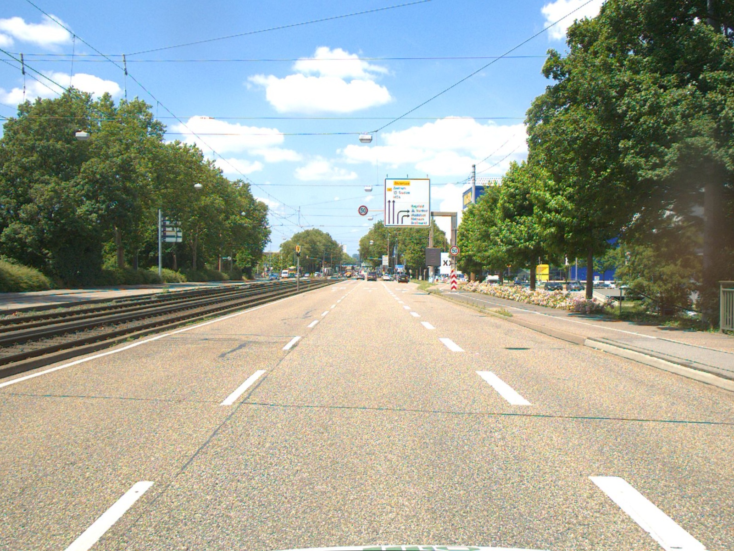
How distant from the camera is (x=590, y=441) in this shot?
6.45m

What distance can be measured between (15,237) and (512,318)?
41540 millimetres

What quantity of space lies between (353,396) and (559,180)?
2030 cm

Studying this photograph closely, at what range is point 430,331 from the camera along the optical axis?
1809cm

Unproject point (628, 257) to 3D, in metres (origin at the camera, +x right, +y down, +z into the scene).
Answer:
(22.57, -1.46, 63.55)

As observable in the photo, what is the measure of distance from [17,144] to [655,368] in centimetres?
5137

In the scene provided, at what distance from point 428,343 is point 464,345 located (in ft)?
3.00

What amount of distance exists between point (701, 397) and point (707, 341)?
6281 mm

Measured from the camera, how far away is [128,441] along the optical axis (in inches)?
246

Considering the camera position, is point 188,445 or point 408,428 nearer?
point 188,445

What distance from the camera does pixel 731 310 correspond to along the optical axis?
17.3 m

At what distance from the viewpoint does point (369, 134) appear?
125ft

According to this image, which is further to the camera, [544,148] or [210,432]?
[544,148]

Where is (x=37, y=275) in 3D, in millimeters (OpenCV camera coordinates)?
(-21877, -18, 49721)

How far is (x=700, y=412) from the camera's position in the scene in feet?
25.7

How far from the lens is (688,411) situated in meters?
7.81

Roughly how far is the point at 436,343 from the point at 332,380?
5.66 m

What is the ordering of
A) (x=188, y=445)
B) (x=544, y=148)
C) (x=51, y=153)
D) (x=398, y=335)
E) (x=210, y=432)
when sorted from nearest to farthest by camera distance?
1. (x=188, y=445)
2. (x=210, y=432)
3. (x=398, y=335)
4. (x=544, y=148)
5. (x=51, y=153)

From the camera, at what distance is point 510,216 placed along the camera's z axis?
1698 inches

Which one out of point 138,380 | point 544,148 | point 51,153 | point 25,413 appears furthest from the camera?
point 51,153

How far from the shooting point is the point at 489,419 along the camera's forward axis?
732cm

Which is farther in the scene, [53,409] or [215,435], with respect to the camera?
[53,409]

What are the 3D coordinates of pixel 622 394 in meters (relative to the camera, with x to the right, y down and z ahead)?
(3.08, 1.36, 8.86)
